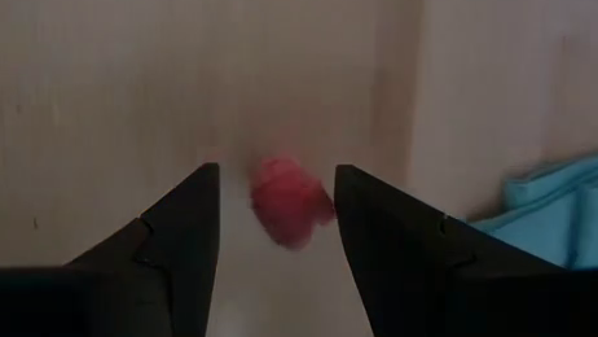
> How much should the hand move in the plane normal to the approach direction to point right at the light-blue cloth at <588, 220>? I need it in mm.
99 mm right; 21 mm down.
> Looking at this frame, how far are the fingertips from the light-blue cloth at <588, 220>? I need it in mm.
102 mm.
